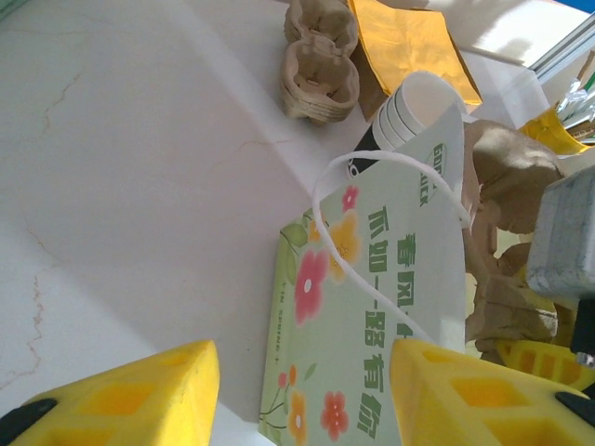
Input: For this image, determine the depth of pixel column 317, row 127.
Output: 533 millimetres.
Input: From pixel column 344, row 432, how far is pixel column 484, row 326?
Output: 104 millimetres.
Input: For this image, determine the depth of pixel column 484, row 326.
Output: 178 millimetres.
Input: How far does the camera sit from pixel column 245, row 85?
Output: 515 millimetres.
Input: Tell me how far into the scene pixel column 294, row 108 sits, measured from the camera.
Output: 479 millimetres.
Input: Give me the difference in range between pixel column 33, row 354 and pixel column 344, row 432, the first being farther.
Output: 100 millimetres.
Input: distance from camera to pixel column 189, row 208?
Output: 416 millimetres.
